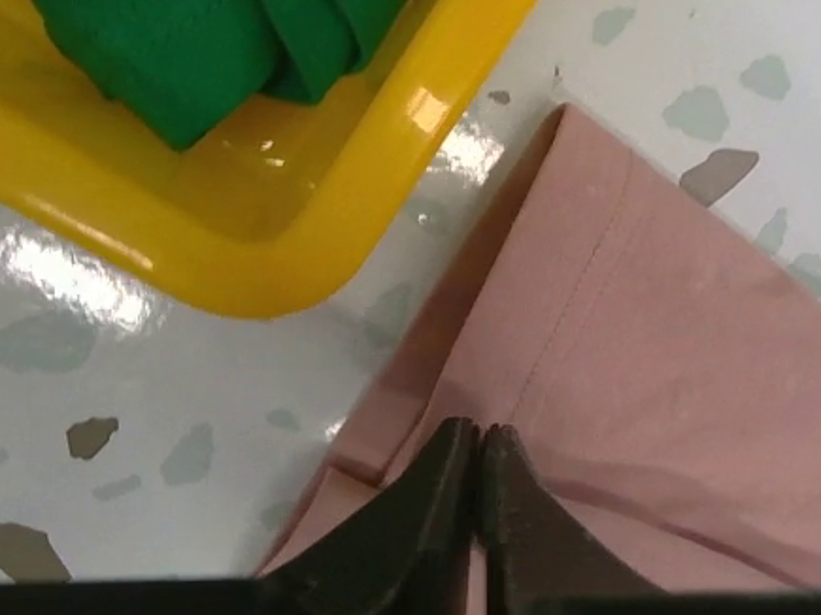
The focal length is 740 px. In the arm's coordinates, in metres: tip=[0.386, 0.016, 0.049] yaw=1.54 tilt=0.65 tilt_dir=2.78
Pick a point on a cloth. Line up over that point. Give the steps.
Cloth: pixel (740, 436)
Going straight down, the gripper lands at: (450, 383)
Error right in the image ≈ 0.082 m
Error up in the image ≈ -0.021 m
Image right, in the arm's axes = (cos(yaw), sin(yaw)) = (cos(1.54), sin(1.54)) = (0.031, 1.000)
Image up, in the arm's axes = (-sin(yaw), cos(yaw)) = (-1.000, 0.031)
Move = error right · image right + error up · image up = 0.082 · (0.031, 1.000) + (-0.021) · (-1.000, 0.031) = (0.024, 0.081) m
New position = tip + move = (0.386, 0.016) + (0.024, 0.081) = (0.410, 0.097) m
Length of the move = √(0.024² + 0.081²) = 0.084 m
Lined up before the move (within 0.02 m)? 0.084 ≥ 0.02, so no
